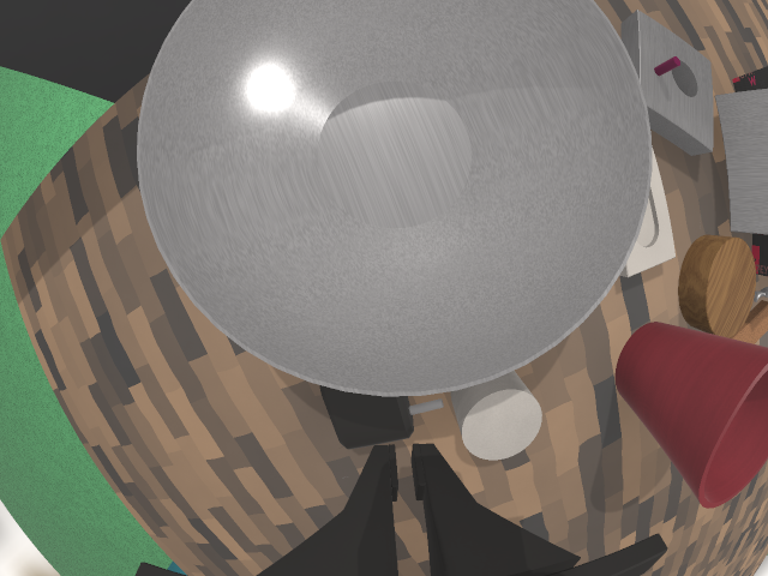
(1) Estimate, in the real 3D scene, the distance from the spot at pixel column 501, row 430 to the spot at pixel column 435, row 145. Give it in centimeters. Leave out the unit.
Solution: 12.4
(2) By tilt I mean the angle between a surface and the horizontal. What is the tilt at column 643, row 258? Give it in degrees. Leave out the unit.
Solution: 0
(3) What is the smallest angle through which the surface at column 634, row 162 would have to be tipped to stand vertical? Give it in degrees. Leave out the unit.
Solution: 3
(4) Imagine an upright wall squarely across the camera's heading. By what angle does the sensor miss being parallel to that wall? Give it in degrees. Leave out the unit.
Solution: 80
